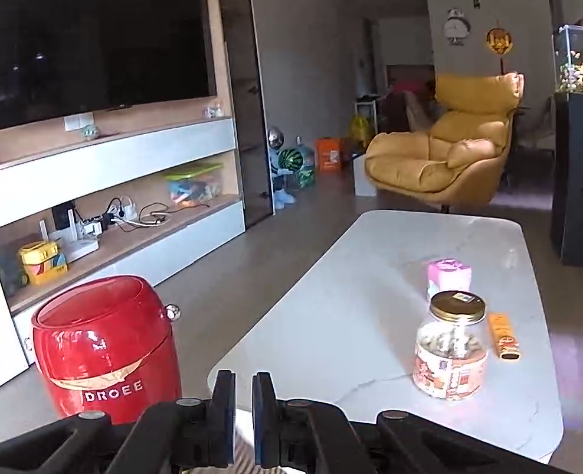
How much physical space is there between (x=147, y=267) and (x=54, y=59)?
1.082m

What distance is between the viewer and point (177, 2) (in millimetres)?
2224

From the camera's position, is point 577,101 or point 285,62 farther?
point 285,62

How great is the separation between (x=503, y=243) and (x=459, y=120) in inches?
57.74

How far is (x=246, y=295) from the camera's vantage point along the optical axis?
200.8 centimetres

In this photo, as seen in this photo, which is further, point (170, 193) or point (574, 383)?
point (170, 193)

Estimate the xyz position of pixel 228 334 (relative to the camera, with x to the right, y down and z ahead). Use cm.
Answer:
(-24.5, 37.8, 167.8)

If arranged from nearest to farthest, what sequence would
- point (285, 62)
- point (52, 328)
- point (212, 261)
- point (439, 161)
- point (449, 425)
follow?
point (449, 425) < point (52, 328) < point (439, 161) < point (212, 261) < point (285, 62)

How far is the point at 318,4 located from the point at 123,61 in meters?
3.215

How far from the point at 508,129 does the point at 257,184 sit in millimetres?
1688

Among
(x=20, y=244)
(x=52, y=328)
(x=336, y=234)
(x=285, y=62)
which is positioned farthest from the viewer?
(x=285, y=62)

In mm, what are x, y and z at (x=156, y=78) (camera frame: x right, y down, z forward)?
(-693, -854, 2165)

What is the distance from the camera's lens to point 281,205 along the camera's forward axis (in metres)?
3.383

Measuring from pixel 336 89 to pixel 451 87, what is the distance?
8.657 ft

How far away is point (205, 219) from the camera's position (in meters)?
2.450

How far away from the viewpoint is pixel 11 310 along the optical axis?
1367 millimetres

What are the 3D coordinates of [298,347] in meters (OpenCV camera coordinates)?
(0.015, 0.203, 0.801)

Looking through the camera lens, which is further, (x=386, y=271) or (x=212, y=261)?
(x=212, y=261)

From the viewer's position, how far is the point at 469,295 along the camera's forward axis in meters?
0.640

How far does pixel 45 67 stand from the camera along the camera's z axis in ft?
5.079

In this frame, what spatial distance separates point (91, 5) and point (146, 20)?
373mm

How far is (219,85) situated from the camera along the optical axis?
8.590 feet

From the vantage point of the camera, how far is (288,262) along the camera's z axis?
235.0 centimetres
